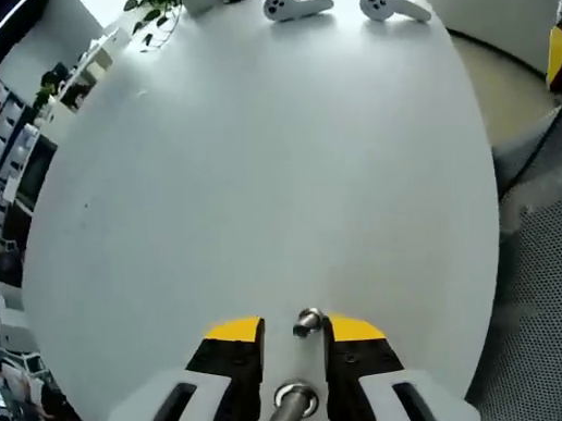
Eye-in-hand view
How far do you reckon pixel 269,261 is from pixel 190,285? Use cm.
8.8 cm
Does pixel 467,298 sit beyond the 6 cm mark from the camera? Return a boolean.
true
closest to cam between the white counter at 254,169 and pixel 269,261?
pixel 269,261
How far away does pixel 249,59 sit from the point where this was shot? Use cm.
30.3 cm
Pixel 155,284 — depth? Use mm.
222 mm
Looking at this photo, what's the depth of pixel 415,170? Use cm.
18.5 cm
